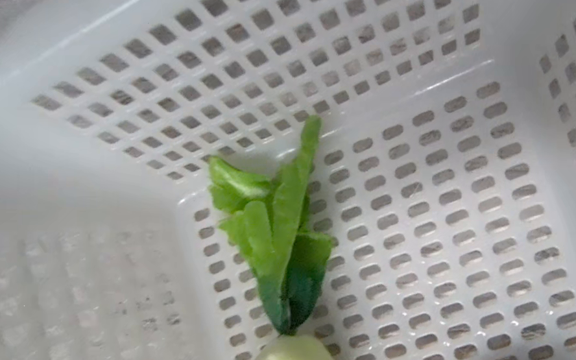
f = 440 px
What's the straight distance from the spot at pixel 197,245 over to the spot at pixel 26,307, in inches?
It comes to 3.3 in.
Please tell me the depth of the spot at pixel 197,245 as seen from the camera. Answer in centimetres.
Close to 24.6 cm.
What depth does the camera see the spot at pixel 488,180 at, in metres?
Somewhere near 0.194 m.
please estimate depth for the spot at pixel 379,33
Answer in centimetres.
The camera is 18.4 cm from the spot at pixel 379,33.
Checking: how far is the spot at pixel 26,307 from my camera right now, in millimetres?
Maybe 183 mm.
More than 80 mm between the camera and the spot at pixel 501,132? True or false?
true
